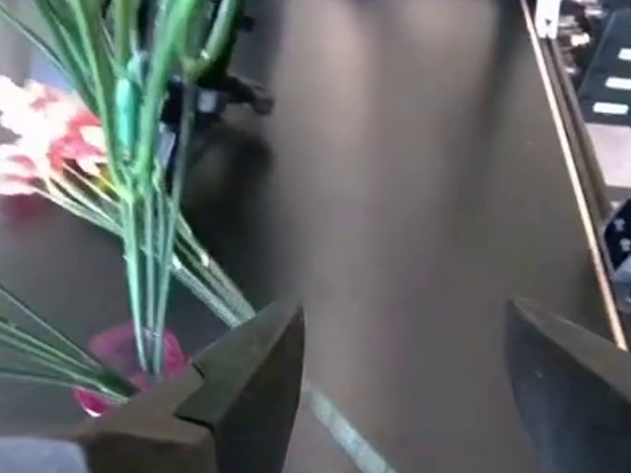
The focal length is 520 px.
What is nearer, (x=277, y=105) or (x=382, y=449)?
(x=382, y=449)

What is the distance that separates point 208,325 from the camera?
0.327 meters

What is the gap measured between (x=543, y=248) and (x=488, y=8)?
36.4 cm

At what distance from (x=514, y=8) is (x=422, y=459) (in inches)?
21.18

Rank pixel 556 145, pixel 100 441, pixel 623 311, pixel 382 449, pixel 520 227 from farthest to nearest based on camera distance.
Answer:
1. pixel 556 145
2. pixel 520 227
3. pixel 623 311
4. pixel 382 449
5. pixel 100 441

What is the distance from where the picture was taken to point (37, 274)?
1.159 feet

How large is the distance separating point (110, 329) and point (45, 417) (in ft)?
0.189

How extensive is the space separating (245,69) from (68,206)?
0.213m

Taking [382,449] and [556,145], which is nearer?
[382,449]

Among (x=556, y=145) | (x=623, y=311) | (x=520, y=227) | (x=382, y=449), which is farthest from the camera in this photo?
(x=556, y=145)

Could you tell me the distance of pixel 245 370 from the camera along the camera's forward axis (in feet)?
0.235

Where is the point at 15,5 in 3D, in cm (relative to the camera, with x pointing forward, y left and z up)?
(58.4, 32.0, 24.8)

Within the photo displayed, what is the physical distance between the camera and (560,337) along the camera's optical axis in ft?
0.267

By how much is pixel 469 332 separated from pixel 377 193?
131 millimetres

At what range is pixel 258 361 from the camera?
7.5 cm

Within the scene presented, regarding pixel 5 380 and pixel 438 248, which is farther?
pixel 438 248

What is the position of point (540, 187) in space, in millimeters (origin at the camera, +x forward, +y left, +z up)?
(404, -181, 39)

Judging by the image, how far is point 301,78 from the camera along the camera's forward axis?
0.499m

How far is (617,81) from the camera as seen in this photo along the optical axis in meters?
0.678

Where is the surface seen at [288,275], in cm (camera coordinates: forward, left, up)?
(35.0, 1.7, -2.6)

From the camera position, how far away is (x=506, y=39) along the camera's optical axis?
0.551 metres

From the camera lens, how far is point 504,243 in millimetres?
366

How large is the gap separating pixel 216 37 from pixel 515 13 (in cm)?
40.7
